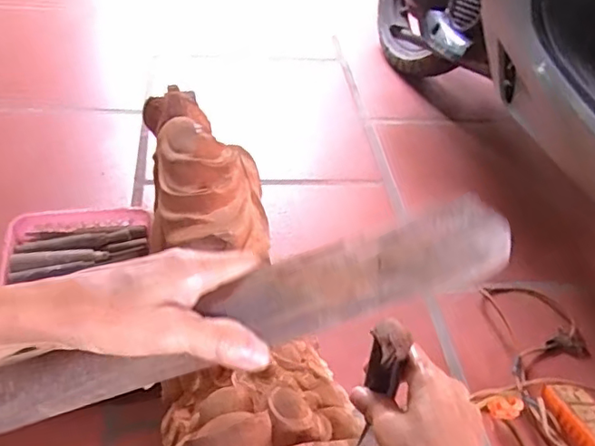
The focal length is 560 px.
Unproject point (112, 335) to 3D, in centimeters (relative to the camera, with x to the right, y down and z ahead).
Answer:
(-9.8, 6.0, 29.5)

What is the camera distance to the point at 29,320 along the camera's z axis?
0.960 ft

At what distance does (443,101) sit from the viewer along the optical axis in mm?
1572

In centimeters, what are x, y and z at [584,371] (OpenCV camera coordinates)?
(46.2, 23.9, 92.3)

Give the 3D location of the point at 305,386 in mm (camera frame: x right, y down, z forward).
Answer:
(7, 158, 543)

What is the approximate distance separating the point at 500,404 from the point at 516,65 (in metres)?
0.576

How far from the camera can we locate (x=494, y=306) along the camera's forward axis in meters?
0.998

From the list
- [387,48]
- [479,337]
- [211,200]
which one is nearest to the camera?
[211,200]

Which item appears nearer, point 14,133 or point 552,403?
point 552,403

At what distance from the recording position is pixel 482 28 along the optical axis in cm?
106.8

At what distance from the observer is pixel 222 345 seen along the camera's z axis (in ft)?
1.002

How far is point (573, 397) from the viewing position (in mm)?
813

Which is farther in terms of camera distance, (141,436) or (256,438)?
(141,436)

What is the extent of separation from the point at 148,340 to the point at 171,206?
424mm

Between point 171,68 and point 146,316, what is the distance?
1.278m

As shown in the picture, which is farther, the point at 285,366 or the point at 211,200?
the point at 211,200

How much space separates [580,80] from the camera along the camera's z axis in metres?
0.863

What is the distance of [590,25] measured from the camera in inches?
37.76

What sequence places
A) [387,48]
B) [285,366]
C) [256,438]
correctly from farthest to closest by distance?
[387,48], [285,366], [256,438]

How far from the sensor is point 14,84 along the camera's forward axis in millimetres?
1295

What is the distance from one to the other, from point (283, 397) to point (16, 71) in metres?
1.151

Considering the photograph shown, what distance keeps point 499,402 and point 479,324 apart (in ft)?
0.727

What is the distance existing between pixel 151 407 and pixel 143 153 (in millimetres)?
600
